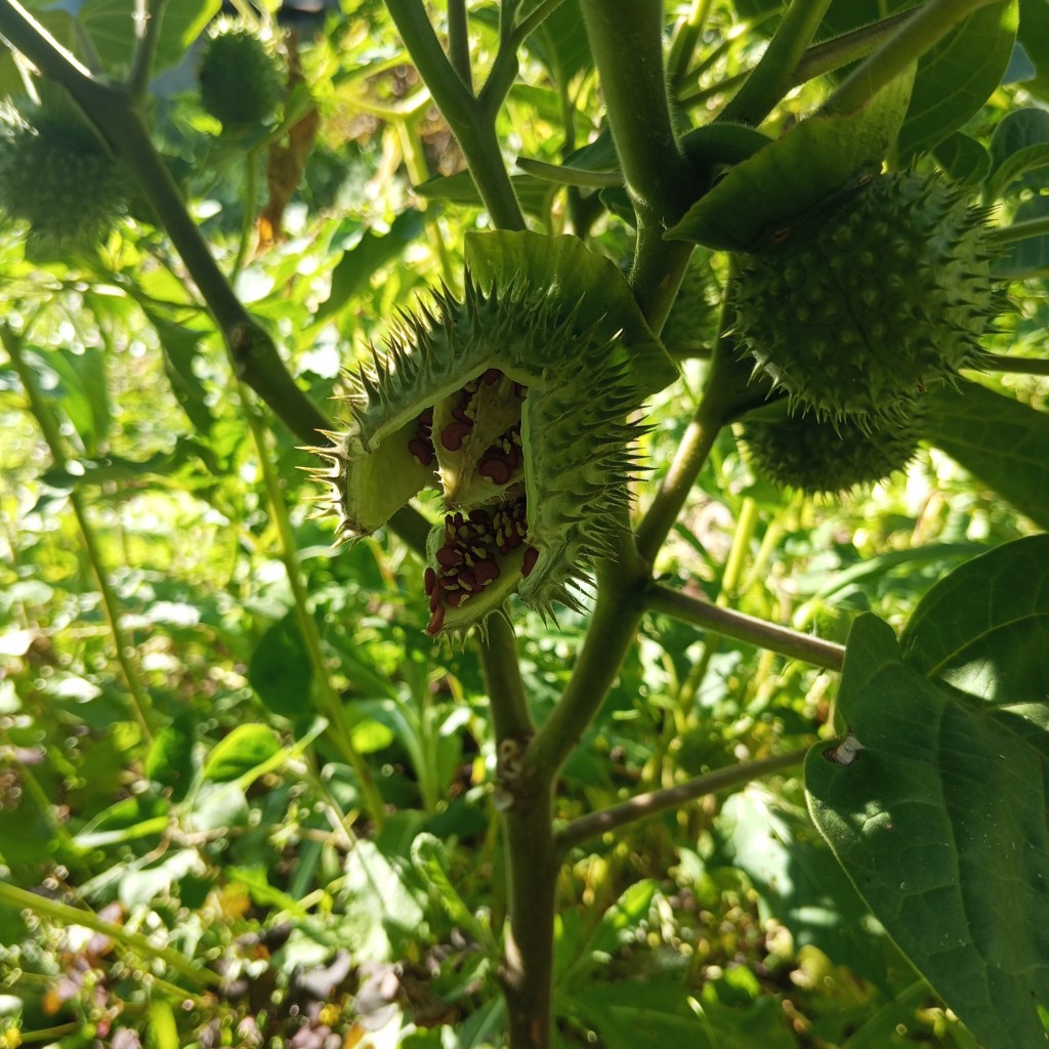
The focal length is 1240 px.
Query: Guess how far the unripe green fruit located at (870, 300) is from the lens. Report lengths in cm. No need to be exact. Say it as you would aloud.
Result: Seventeen centimetres.
Query: distance from the spot at pixel (790, 871) to the unripe green fruit located at (870, 300), in cm? No need to be exact. Say it as you would aloud.
Result: Fifteen centimetres.
Query: Tell me the distance between the camera and the green stem located at (310, 630). Report lengths in cm. No need to be exact. Say it as you would aloud.
Result: Twenty-nine centimetres.
